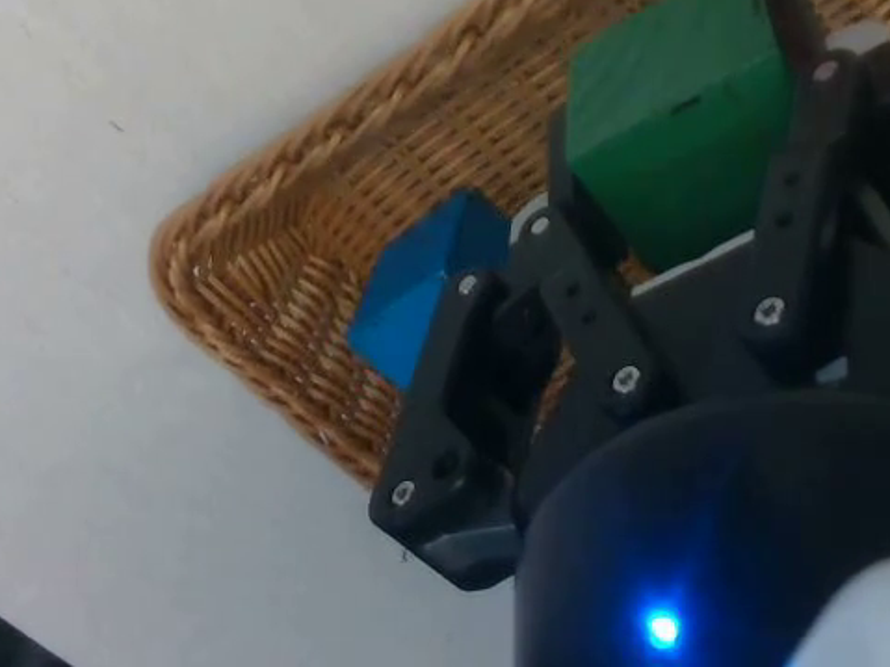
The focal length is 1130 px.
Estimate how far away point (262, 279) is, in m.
0.398
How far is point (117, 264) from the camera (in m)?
0.451
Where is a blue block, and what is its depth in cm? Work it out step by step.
Position in the image: (461, 238)
Edges: (363, 358), (487, 201)
Apparent span = sqrt((487 - 363)^2 + (358 - 201)^2) = 200 px
True span: about 6.9 cm
Distance = focal length * true span / apparent span = 1130 * 6.9 / 200 = 39.0 cm
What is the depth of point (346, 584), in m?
0.561
